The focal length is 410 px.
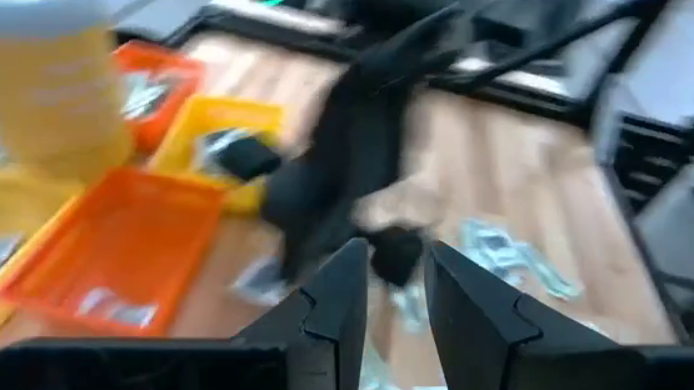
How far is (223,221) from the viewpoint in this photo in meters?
0.44

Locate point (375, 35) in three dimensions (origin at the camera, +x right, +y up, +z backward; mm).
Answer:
(18, 102, -258)

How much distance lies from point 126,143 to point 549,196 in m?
0.53

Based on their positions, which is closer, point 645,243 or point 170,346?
point 170,346

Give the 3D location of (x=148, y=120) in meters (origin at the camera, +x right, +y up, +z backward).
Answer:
(-0.217, 0.081, -0.449)

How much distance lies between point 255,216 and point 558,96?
0.63 metres

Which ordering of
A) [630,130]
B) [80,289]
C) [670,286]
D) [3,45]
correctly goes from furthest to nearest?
[630,130] > [670,286] > [80,289] > [3,45]

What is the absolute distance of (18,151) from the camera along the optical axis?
34.9cm

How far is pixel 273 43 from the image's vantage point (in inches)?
29.44

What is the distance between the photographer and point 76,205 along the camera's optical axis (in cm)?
34.9

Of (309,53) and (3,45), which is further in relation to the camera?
(309,53)

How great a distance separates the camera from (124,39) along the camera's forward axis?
1.965ft

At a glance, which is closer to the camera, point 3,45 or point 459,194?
point 3,45

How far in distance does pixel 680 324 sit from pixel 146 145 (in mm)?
635

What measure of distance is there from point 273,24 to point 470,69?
0.39m

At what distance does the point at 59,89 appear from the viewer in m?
0.32

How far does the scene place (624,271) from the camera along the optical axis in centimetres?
48.4

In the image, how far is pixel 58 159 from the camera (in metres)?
0.36

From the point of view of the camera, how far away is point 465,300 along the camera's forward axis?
2.94 inches

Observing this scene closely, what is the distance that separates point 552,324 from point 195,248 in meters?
0.32

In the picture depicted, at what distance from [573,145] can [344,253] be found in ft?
2.33

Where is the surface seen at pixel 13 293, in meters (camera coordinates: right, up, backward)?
(-0.237, -0.070, -0.294)

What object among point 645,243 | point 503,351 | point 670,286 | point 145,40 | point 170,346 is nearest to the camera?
point 170,346
